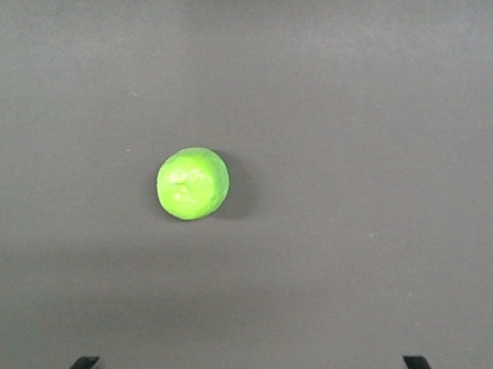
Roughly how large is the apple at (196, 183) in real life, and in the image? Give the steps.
Real size ≈ 7.9 cm
Edge pixels: (156, 183), (230, 183)
Apparent size = 230 − 156 = 74 px
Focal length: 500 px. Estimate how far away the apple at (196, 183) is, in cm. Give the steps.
Distance from the camera = focal length × real size ÷ apparent size = 500 × 7.9 ÷ 74 = 53.4 cm
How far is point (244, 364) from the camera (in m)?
0.609
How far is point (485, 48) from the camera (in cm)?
53.4
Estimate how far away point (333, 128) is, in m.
0.554
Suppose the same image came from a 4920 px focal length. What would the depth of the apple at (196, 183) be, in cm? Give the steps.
Distance from the camera = focal length × real size ÷ apparent size = 4920 × 7.9 ÷ 74 = 525.2 cm
